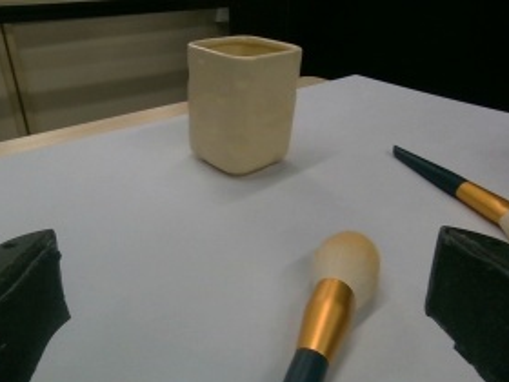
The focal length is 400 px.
1. Depth to the cream square cup, please.
0.31 m.
2. Please work out how wide the cream square cup is.
0.09 m.
